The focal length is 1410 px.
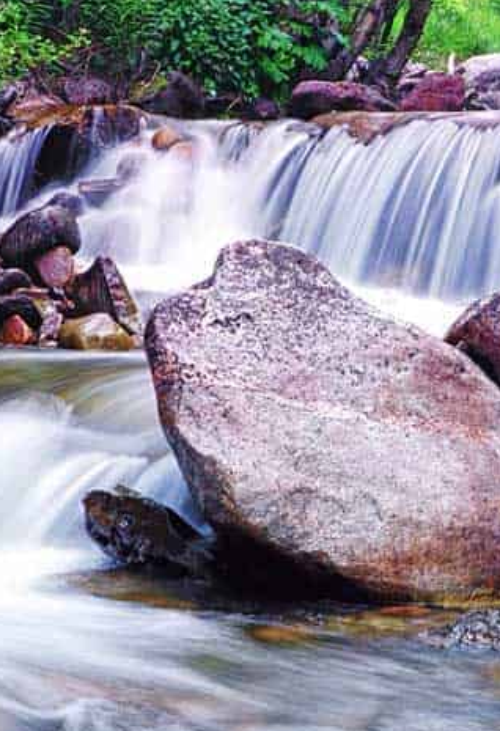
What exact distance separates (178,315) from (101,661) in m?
1.90

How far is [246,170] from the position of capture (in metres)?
13.4

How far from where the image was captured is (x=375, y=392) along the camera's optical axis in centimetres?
654

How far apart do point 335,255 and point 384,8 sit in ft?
19.0

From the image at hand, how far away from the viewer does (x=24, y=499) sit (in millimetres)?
7483

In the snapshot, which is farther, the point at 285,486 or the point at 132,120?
the point at 132,120

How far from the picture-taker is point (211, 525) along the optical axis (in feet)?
21.7

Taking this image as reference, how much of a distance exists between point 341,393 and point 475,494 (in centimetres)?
77

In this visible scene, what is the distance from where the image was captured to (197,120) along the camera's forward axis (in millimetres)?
14983

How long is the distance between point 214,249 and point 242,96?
3517 mm

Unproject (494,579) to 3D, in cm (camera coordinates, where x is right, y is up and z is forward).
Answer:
(111, -97, 629)

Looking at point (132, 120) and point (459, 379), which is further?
point (132, 120)

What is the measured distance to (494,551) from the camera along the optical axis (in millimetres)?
6290

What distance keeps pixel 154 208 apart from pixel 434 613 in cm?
772

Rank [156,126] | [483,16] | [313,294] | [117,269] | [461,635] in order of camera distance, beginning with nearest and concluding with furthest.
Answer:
[461,635] → [313,294] → [117,269] → [156,126] → [483,16]

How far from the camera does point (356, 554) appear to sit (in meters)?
6.12

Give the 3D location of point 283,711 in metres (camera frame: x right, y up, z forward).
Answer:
(0.12, -1.24, 4.99)

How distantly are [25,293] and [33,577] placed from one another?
14.0ft

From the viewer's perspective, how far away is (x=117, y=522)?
7000 mm

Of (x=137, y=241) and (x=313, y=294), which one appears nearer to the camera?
(x=313, y=294)

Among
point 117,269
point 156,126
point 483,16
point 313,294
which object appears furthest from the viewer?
point 483,16

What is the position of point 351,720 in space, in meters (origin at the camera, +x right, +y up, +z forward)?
(0.36, -1.26, 4.89)

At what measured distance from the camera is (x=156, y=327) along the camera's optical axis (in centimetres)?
670
